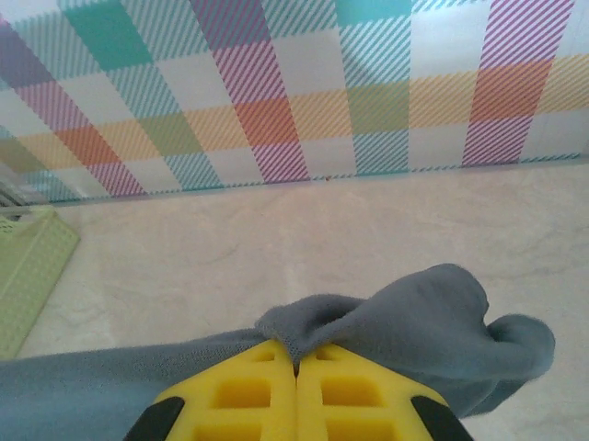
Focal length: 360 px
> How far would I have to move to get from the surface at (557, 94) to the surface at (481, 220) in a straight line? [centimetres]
They're about 19.7cm apart.
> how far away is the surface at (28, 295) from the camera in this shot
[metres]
Depth: 0.591m.
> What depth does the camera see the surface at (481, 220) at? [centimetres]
Around 52.8cm.
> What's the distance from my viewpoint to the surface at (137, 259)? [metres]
Depth: 0.637m.
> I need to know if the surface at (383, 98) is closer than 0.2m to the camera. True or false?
False
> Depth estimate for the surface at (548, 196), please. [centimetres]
I'd estimate 52.7cm.
